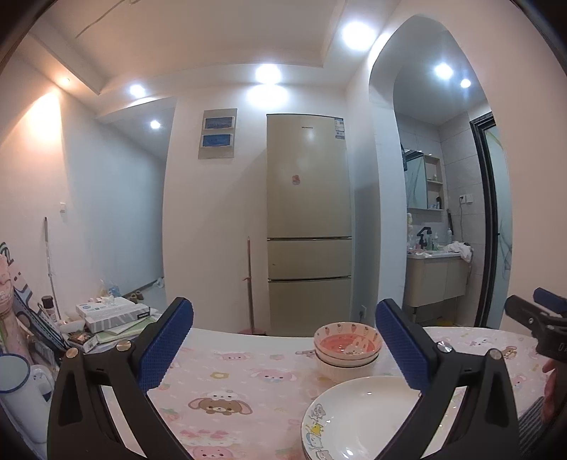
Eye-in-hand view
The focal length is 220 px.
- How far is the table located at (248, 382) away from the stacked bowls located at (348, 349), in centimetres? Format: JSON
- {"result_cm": 20}
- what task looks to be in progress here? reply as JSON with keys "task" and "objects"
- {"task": "handling or arranging dishes on a table", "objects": ["bowls", "plate"]}
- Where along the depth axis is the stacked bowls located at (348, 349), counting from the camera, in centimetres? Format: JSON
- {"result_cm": 37}
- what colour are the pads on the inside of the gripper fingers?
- dark blue
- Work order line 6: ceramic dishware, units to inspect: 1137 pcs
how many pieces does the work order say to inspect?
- 1137 pcs
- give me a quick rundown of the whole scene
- Indoor room with white walls and ceiling spotlights, seen from between two black gripper fingers. A table with a pink cartoon-animal covering holds a large white plate and stacked bowls, with some clutter off to the left. Behind it there's a tall beige fridge and an arched opening to a washbasin area.
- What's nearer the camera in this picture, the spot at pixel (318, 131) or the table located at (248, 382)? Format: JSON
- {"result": "table located at (248, 382)"}
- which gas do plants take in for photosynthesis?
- carbon dioxide
